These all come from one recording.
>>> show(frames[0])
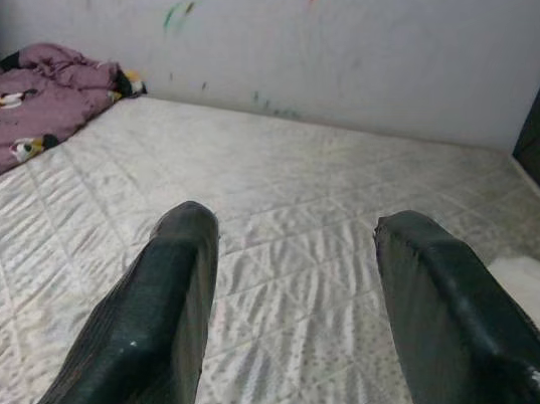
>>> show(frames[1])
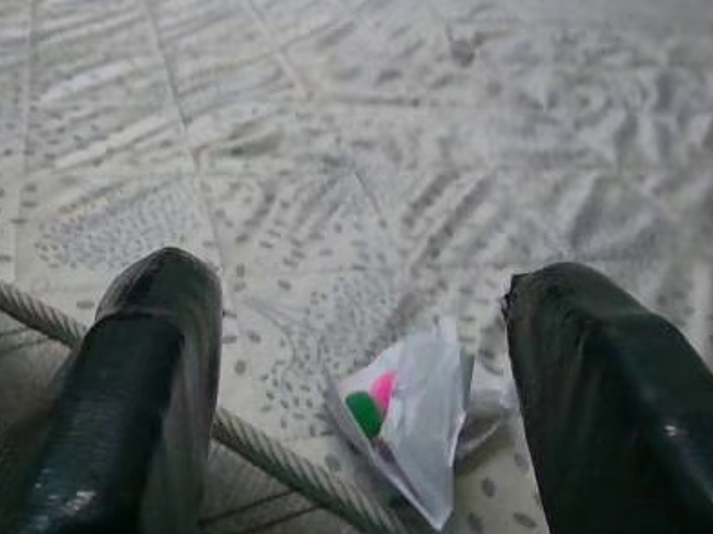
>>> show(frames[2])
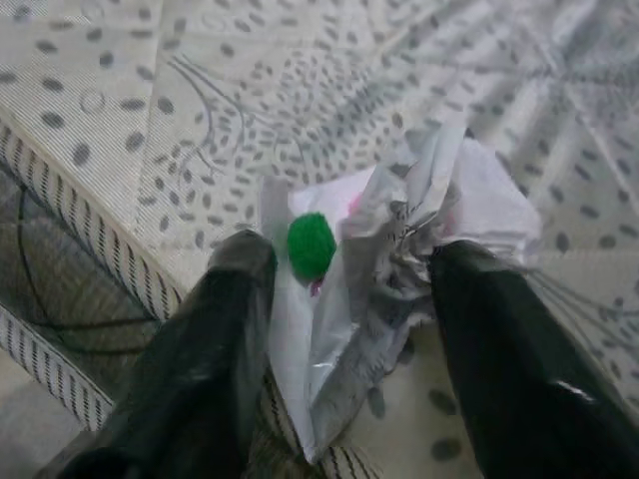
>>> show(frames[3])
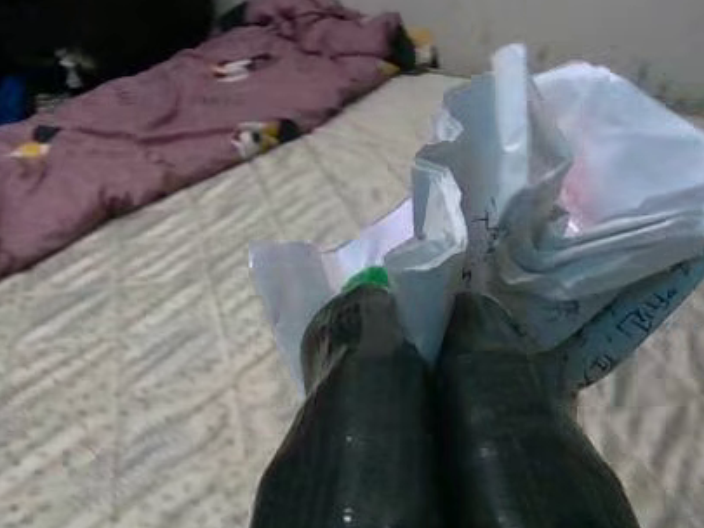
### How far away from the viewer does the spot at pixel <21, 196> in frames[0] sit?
Around 83.0 cm.

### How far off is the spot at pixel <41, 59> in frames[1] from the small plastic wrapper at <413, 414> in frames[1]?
approx 42.1 cm

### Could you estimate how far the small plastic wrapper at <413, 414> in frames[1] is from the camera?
Roughly 28.3 cm from the viewpoint.

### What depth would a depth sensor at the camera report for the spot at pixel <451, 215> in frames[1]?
Its depth is about 44.2 cm.

